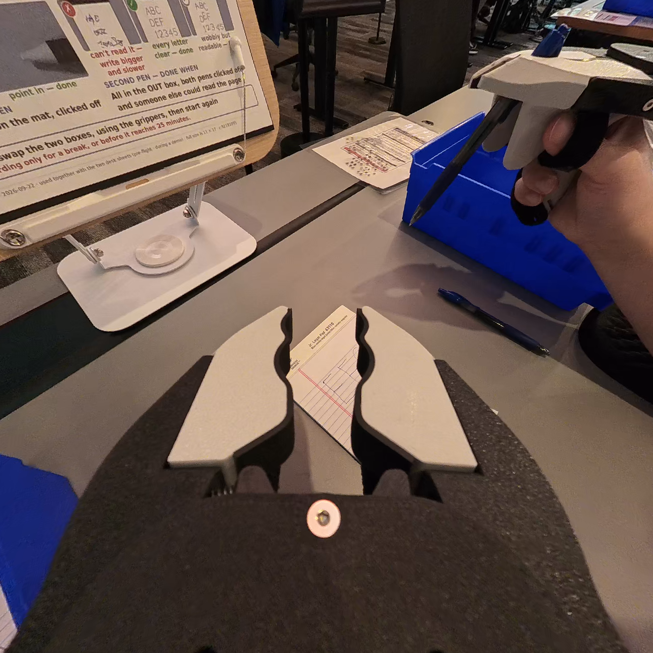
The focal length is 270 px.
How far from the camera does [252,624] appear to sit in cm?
3.8

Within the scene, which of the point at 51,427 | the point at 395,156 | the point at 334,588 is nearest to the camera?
the point at 334,588

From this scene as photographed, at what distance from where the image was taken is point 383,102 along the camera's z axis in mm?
2584

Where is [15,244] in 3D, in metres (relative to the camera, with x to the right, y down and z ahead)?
(-0.221, -0.059, 0.195)

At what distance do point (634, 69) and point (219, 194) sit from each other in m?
0.487

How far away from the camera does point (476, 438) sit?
0.224ft

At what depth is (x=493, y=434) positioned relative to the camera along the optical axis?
0.228 ft

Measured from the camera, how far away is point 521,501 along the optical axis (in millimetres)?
56

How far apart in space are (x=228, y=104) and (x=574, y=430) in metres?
0.465

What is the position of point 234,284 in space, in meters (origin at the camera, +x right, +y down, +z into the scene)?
(-0.121, -0.055, 0.361)

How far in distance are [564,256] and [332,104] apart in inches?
31.95

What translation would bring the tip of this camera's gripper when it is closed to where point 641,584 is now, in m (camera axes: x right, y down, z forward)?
(0.242, 0.205, 0.065)

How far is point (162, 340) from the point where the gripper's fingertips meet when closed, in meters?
0.250

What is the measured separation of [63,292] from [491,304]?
0.547 meters

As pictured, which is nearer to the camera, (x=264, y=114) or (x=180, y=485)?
(x=180, y=485)

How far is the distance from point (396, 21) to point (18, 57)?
1.102 metres

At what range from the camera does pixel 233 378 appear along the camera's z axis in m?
0.084

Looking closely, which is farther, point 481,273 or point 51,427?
point 481,273

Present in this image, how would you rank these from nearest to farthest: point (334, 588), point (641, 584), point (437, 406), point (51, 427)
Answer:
point (334, 588) < point (437, 406) < point (641, 584) < point (51, 427)

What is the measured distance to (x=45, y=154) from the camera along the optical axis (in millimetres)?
199

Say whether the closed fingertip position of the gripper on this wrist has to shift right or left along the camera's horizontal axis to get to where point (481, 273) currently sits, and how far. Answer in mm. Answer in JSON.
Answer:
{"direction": "right", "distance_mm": 221}

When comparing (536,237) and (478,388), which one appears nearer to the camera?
(478,388)

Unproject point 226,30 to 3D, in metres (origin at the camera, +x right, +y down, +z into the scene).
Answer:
(-0.089, -0.263, 0.243)

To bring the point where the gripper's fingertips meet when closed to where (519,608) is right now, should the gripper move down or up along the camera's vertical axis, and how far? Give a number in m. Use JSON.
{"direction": "down", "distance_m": 0.049}

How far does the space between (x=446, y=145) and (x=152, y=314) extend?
1.586 feet

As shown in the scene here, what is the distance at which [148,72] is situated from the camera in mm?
220

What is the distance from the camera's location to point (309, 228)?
43.1 centimetres
